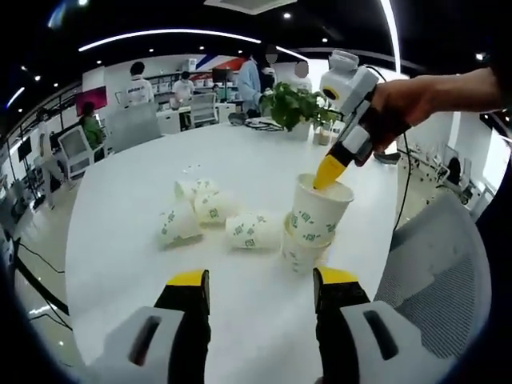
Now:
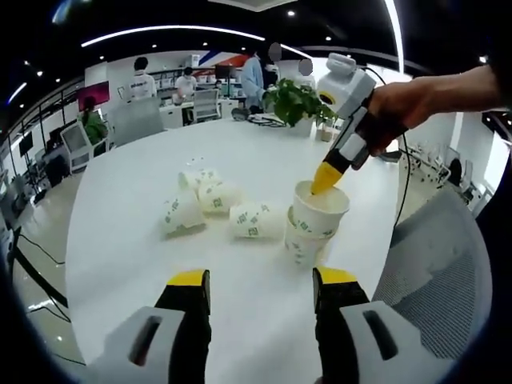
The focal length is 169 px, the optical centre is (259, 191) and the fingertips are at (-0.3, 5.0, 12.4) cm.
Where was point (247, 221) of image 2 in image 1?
[244, 232]
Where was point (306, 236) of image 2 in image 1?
[303, 244]
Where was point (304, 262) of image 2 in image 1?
[302, 269]
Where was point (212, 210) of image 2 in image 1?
[209, 220]
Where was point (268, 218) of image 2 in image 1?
[264, 228]
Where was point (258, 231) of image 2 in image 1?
[255, 242]
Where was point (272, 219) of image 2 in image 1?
[268, 230]
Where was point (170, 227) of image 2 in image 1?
[167, 239]
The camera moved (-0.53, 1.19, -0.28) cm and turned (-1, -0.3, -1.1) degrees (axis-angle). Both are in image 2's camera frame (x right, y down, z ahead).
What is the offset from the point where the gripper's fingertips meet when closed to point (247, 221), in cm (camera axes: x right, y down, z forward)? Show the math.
Same point in image 1: (244, 232)
Lens distortion: small
Without the rotation = (244, 232) rotated by (1, 0.3, 1.1) degrees = (244, 229)
Parallax in y = 229 - 221 = 8 px, too small to triangulate
Depth: about 25.7 cm
Right of the camera = (x - centre x) * depth / focal length = (247 - 259) * 25.7 / 169 = -1.8 cm
Down from the camera = (y - centre y) * depth / focal length = (221 - 191) * 25.7 / 169 = 4.6 cm
From the fingertips = (right, down, depth) - fingertips = (-1.8, 4.6, 25.7) - (-0.3, 5.0, 12.4) = (-1.5, -0.4, 13.3) cm
Between the fingers? no
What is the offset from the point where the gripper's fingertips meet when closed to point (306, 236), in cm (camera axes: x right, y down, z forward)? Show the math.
Same point in image 1: (303, 244)
Lens distortion: too large to triangulate
Depth: about 19.7 cm
Right of the camera: about 5.7 cm
Down from the camera: about 5.5 cm
From the fingertips = (right, down, depth) - fingertips = (5.7, 5.5, 19.7) - (-0.3, 5.0, 12.4) = (6.0, 0.5, 7.3) cm
Between the fingers? no
